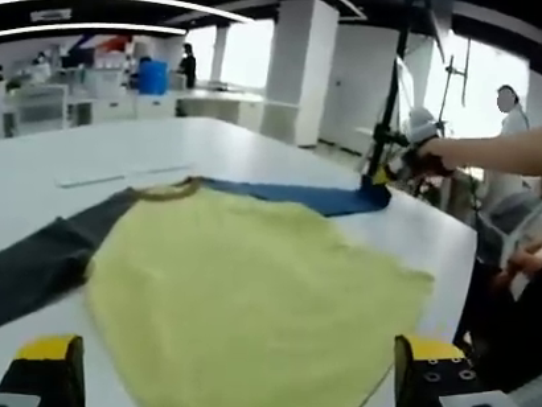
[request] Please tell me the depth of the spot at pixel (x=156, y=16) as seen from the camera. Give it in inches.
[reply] 205.7 in.
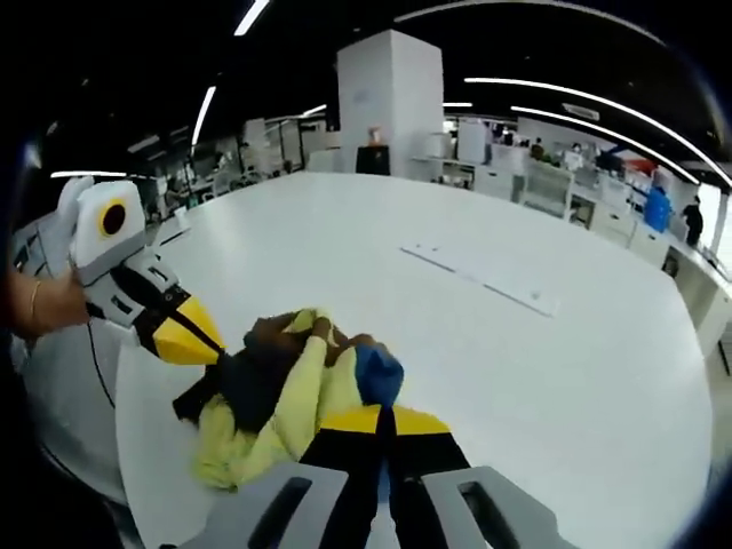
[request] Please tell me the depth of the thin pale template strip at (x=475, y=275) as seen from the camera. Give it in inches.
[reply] 14.6 in.
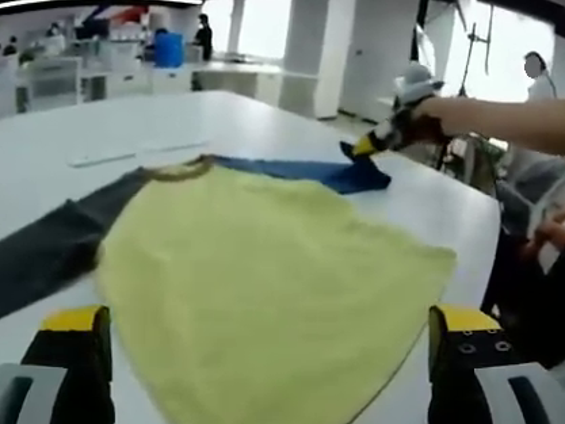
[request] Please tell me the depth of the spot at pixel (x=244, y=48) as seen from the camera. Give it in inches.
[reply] 208.7 in.
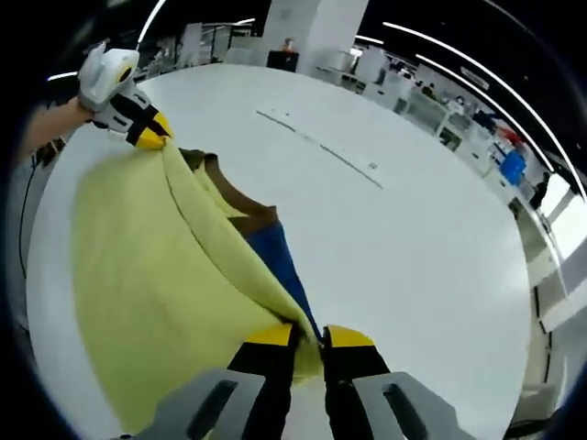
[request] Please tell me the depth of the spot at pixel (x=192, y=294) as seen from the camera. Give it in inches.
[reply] 4.5 in.
